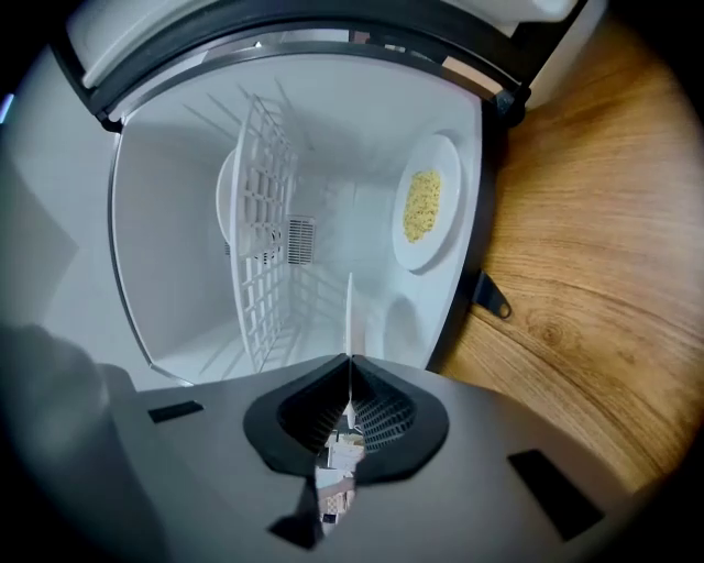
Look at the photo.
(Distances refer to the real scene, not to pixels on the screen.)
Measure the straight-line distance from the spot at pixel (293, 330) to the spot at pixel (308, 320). 0.046 meters
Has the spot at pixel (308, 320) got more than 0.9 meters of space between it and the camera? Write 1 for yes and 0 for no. 0
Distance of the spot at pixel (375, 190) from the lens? 0.299 meters
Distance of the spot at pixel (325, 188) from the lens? 0.294 meters
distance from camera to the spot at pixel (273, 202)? 0.230 meters
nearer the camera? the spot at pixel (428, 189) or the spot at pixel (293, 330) the spot at pixel (428, 189)
